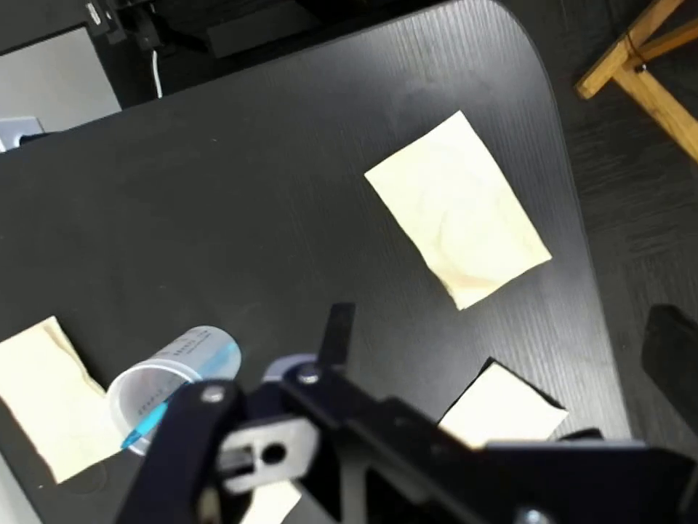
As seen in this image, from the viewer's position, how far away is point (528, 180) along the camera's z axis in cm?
49.3

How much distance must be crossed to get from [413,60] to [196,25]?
1.073m

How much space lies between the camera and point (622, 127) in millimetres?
1319

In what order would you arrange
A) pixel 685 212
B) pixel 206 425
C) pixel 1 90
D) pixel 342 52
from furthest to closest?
1. pixel 685 212
2. pixel 1 90
3. pixel 342 52
4. pixel 206 425

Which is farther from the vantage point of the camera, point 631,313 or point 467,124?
point 631,313

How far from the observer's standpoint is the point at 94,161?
0.536m

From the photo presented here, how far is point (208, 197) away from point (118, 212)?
3.60 inches

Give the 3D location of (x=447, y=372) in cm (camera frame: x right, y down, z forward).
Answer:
(10.5, 11.8, 56.0)

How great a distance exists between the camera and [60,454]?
637mm

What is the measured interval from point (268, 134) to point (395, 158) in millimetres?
121

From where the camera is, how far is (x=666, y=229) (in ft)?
4.496

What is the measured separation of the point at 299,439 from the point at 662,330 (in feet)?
0.340

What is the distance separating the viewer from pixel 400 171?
0.505 m

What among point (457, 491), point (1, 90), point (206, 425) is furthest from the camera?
point (1, 90)

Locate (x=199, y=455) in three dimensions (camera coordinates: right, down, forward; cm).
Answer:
(-2.5, 3.3, 9.2)

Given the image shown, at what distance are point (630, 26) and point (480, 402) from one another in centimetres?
114.1

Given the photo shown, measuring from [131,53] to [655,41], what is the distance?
1.262 metres

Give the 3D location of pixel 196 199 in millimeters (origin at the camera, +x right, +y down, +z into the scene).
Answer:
(-147, -60, 536)

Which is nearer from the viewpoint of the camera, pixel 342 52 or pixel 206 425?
pixel 206 425

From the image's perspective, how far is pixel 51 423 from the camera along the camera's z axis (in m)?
0.624

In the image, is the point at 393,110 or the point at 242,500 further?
the point at 393,110

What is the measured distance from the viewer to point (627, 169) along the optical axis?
134.4 cm

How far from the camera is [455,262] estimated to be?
522 millimetres
